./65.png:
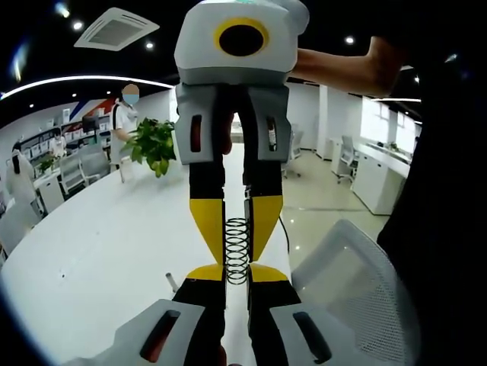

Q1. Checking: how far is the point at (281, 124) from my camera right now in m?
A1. The z-distance from the camera to the point at (281, 124) is 0.10 m.

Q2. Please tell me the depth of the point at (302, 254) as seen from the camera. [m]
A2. The distance from the camera to the point at (302, 254) is 1.30 m.

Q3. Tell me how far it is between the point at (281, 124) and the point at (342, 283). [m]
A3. The distance separating the point at (281, 124) and the point at (342, 283) is roughly 0.28 m.

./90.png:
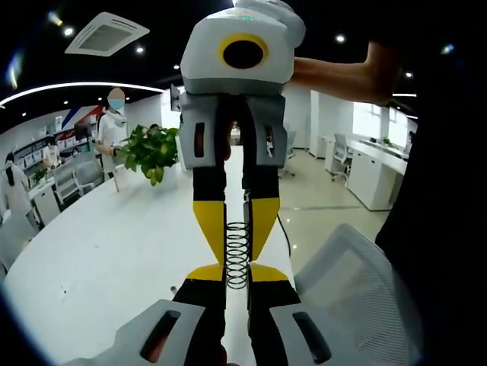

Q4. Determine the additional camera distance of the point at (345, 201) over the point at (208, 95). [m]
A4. The distance from the camera to the point at (345, 201) exceeds that to the point at (208, 95) by 1.96 m.

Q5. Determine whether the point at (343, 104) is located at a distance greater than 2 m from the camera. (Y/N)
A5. Y

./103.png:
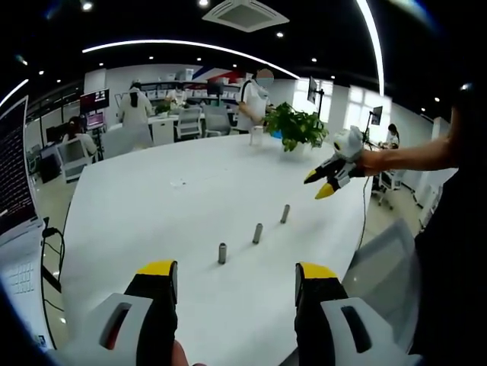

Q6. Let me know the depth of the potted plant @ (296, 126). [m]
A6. The z-distance from the camera to the potted plant @ (296, 126) is 0.78 m.

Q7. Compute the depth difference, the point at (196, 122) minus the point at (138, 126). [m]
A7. The camera's distance to the point at (196, 122) is greater than its distance to the point at (138, 126) by 1.84 m.

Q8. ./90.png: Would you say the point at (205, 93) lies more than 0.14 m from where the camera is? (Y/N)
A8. N

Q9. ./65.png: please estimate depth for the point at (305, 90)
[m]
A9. The point at (305, 90) sits 4.25 m from the camera.

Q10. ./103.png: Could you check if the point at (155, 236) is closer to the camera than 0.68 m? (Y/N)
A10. Y

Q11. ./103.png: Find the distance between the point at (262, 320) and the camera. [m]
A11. The distance from the camera to the point at (262, 320) is 0.21 m.

